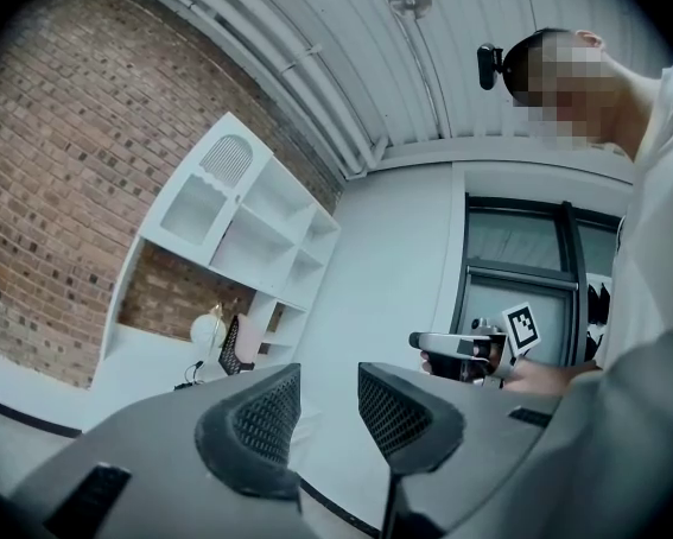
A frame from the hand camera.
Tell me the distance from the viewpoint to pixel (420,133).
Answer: around 1.357 m
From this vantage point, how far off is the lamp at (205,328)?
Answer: around 0.535 m
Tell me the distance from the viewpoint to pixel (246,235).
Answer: around 1.023 m
